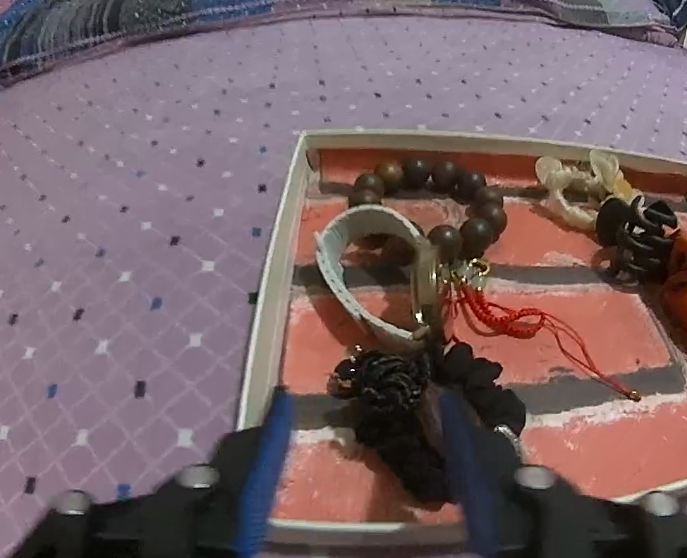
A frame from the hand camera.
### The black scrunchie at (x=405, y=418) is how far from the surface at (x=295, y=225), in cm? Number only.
13.1

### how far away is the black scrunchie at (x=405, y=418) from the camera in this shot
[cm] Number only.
15.0

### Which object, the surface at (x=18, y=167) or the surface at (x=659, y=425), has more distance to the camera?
surface at (x=18, y=167)

